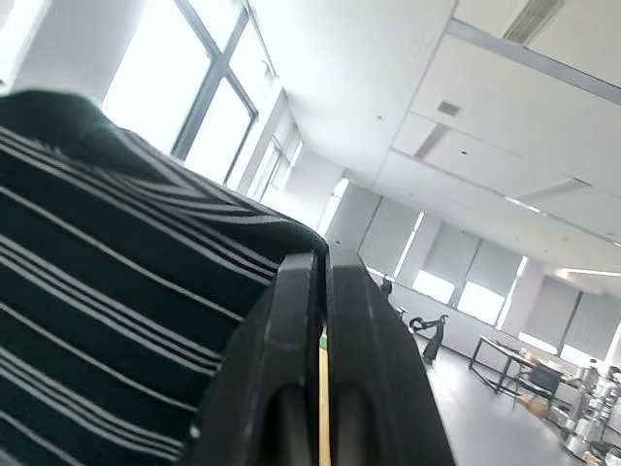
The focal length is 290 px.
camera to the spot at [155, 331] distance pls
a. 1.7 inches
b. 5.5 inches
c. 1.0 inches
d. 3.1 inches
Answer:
b.
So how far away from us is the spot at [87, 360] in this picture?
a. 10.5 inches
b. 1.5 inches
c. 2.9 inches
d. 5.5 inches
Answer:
d.
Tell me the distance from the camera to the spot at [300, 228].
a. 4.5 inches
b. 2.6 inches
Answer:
a.
